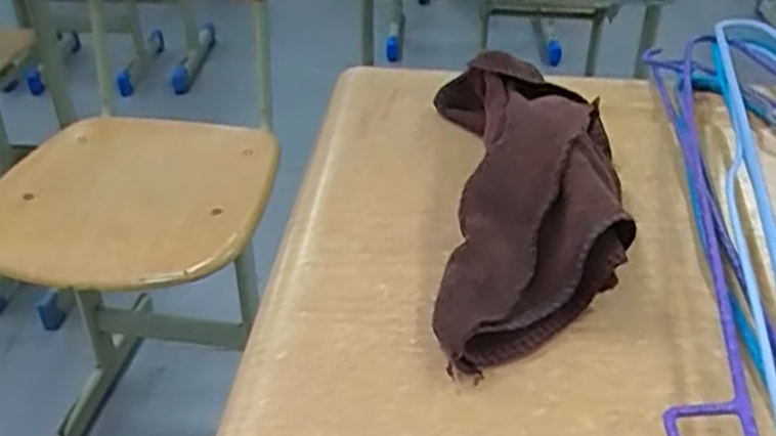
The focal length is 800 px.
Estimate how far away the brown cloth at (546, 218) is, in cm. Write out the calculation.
Opposite edges: (483, 51), (483, 378)
Actual size ≈ 15.9 cm
Size in the image = 378 - 51 = 327 px
Distance from the camera = focal length · actual size / size in the image = 800 · 15.9 / 327 = 38.9 cm
